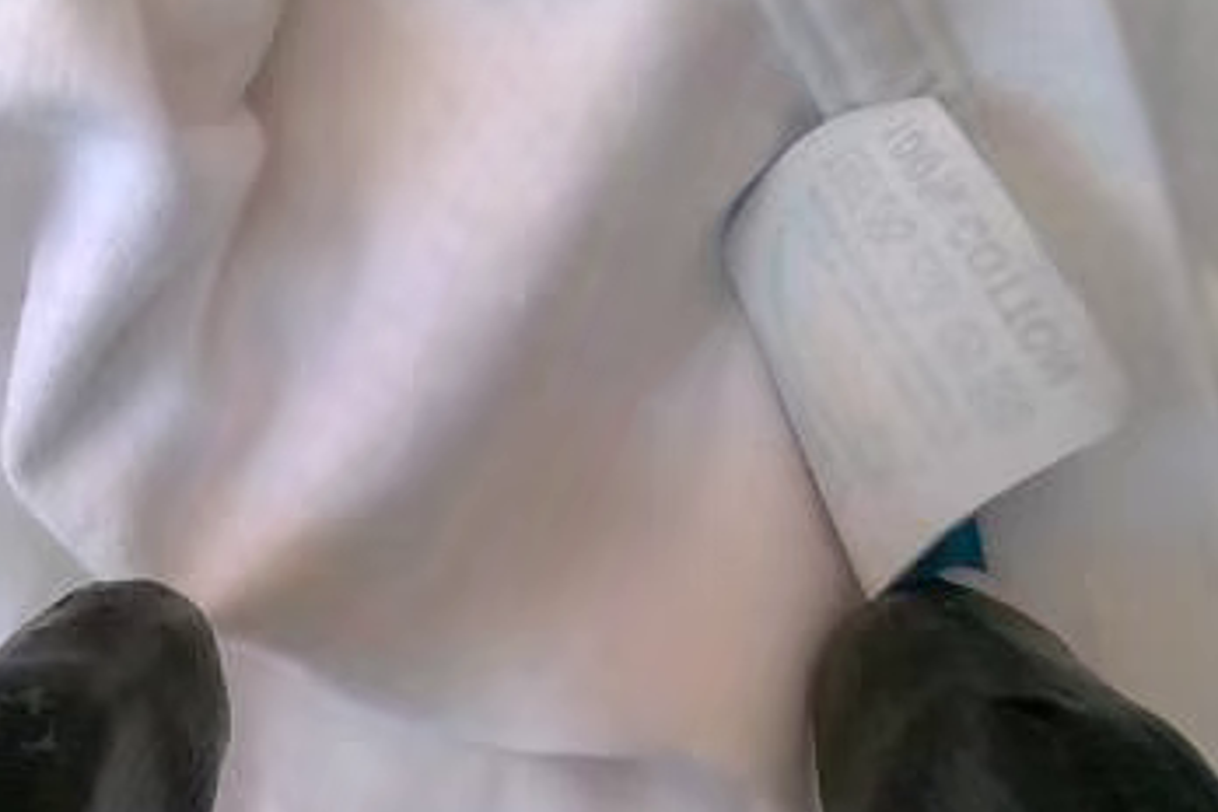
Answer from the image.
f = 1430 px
Question: Edge to edge, how wide is the sewn-in label at (918, 330)?
Answer: 2 cm

Question: What is the distance between the camera and the sewn-in label at (918, 330)?
Answer: 9 cm

